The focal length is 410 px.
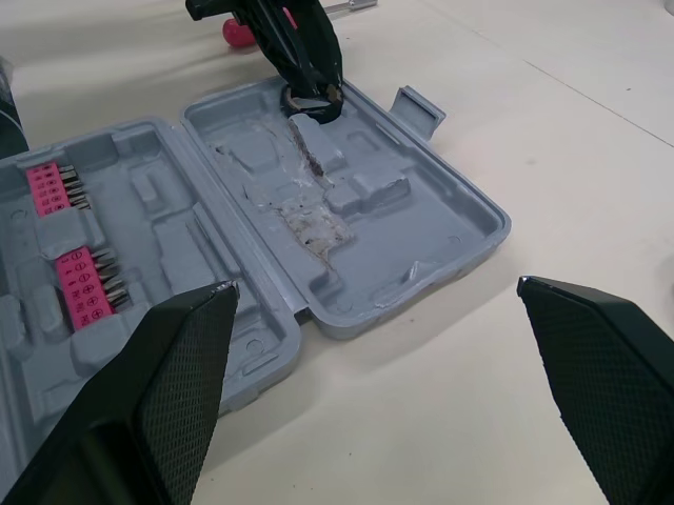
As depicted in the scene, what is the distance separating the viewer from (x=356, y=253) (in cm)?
23.9

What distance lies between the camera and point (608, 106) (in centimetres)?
34.1

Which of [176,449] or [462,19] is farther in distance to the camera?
[462,19]

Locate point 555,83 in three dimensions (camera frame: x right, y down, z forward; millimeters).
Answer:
(191, -152, 360)

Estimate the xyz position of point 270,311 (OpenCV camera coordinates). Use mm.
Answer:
(-32, 26, 193)

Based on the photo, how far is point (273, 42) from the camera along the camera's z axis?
0.889 ft

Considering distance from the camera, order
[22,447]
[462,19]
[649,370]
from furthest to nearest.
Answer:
[462,19]
[22,447]
[649,370]

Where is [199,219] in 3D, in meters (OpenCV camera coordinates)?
(-0.078, -0.021, 0.232)

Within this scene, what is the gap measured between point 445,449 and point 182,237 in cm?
17.1

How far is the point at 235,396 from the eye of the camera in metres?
0.169

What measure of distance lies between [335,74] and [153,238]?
164 millimetres

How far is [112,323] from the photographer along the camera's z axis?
18.4cm

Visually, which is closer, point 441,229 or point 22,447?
point 22,447

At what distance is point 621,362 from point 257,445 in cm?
15.0

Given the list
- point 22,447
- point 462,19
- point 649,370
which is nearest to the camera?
point 649,370

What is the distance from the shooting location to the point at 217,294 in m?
0.089

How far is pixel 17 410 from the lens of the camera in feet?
0.547

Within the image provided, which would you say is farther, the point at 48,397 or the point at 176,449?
the point at 48,397

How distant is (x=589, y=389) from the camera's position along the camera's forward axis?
0.244 feet

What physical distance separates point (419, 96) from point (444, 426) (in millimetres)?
201

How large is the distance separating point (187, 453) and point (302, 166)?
0.222m

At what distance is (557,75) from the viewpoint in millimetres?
368

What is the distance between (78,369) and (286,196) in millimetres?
143
